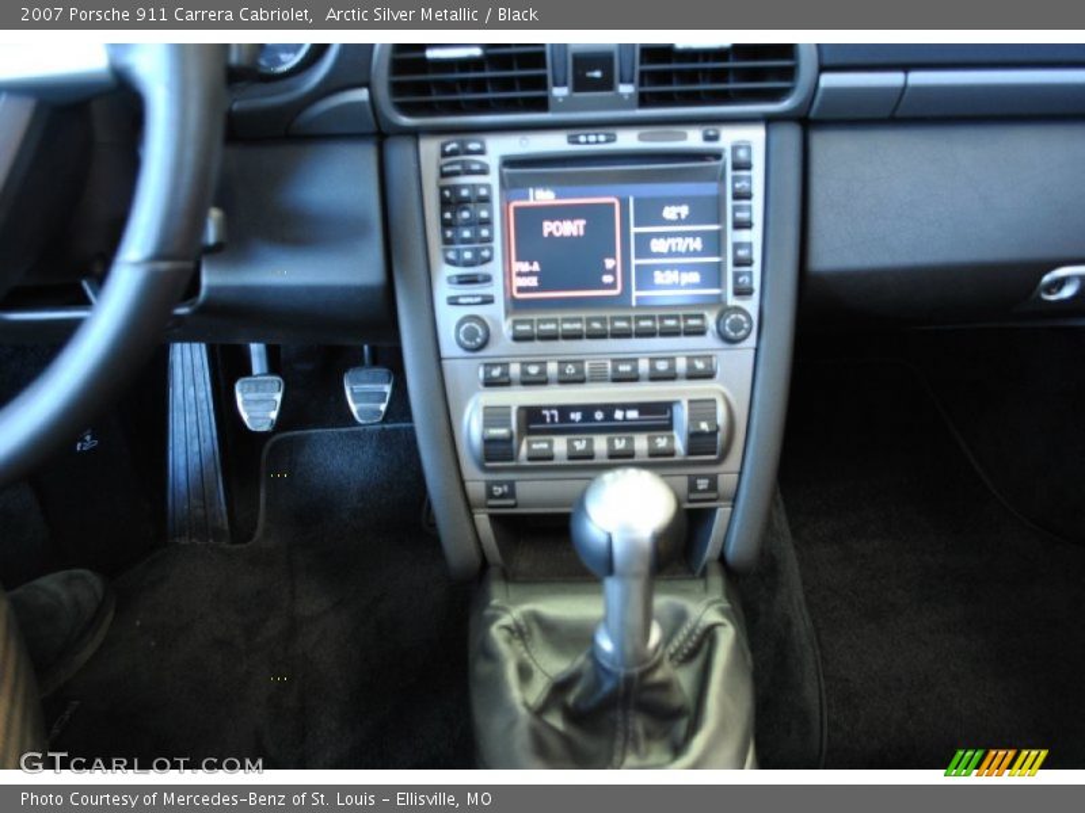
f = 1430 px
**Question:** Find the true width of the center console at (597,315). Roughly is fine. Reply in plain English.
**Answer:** Approximately 25cm.

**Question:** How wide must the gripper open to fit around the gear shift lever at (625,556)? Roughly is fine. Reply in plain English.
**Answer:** It measures about 5cm.

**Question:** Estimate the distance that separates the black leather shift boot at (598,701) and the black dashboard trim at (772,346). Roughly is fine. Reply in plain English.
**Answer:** My estimate is 29cm.

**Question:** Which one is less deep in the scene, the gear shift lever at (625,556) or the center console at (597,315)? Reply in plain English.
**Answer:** The gear shift lever is nearer the lens.

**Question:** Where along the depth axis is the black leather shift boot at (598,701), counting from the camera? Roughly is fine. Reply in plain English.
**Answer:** Roughly 92cm.

